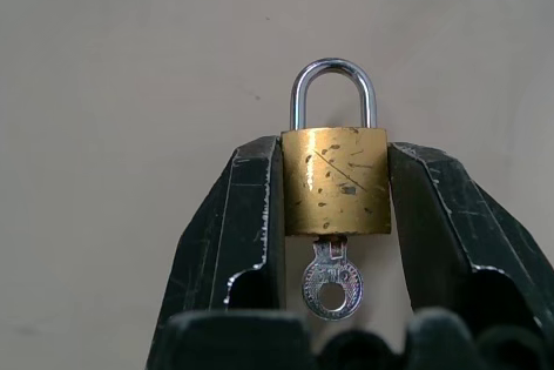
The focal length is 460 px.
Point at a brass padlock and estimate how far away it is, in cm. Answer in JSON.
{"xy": [337, 197], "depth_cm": 9.3}
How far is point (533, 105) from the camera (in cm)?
12.2
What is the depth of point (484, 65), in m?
0.13
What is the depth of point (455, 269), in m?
0.06
